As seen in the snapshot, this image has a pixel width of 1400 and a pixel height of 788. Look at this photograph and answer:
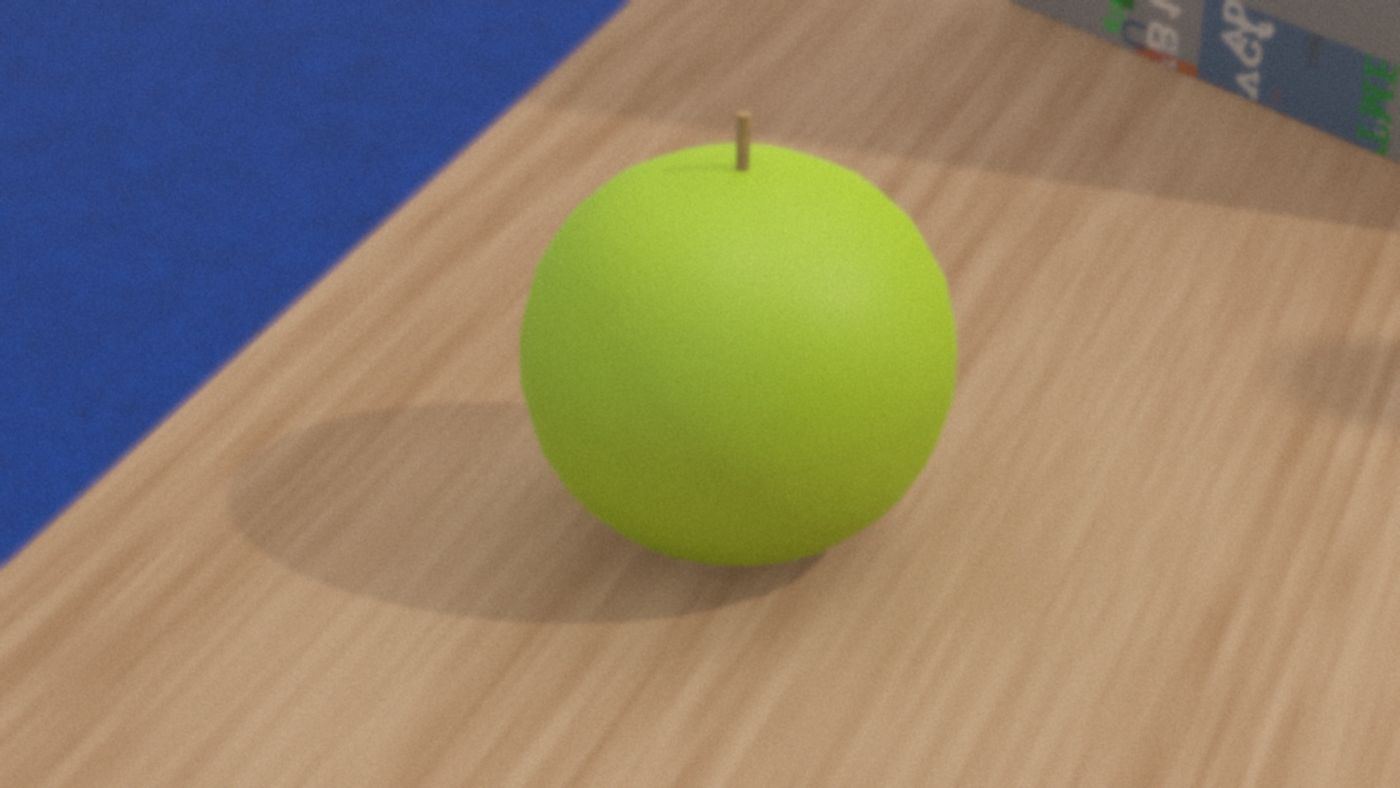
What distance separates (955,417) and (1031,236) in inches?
3.42

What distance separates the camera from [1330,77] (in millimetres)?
726

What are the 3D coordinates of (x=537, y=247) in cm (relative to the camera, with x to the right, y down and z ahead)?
(-3.5, -3.1, 67.0)

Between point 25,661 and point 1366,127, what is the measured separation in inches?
13.75

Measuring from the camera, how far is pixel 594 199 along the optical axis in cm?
53.9

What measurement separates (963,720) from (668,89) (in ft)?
0.90

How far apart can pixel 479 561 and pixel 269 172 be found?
247.4 cm

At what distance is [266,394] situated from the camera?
23.98 inches

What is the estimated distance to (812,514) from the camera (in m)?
0.53

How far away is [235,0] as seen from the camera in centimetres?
339.4

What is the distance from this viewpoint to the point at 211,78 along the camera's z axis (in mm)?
3196

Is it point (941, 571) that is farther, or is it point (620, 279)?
point (941, 571)

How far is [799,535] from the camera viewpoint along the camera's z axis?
0.53m

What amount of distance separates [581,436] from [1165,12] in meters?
0.29

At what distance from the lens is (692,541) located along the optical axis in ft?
1.74

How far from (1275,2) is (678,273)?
26.8 cm

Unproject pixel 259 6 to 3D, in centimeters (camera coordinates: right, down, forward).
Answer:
(-47.7, -42.0, 337.9)

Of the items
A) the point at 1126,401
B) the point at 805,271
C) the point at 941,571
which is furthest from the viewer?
the point at 1126,401

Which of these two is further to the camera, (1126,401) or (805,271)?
(1126,401)

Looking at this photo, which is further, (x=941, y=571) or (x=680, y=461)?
(x=941, y=571)

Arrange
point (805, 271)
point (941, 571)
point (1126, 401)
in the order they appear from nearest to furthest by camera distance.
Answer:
1. point (805, 271)
2. point (941, 571)
3. point (1126, 401)

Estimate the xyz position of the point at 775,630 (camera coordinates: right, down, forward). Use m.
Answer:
(0.013, 0.041, 0.536)

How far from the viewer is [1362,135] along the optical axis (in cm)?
72.3
